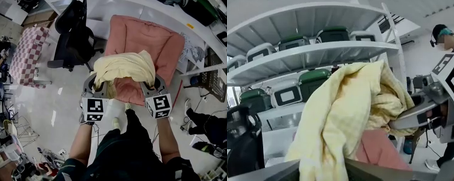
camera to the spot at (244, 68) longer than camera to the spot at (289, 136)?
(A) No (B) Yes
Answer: A
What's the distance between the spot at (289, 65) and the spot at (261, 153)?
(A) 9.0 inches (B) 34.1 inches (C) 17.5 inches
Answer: B
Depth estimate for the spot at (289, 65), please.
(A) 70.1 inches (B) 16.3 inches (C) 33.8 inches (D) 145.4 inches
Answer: C
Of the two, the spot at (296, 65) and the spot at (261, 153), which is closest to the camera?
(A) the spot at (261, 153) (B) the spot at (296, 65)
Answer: A
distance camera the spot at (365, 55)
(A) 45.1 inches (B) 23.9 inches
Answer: A
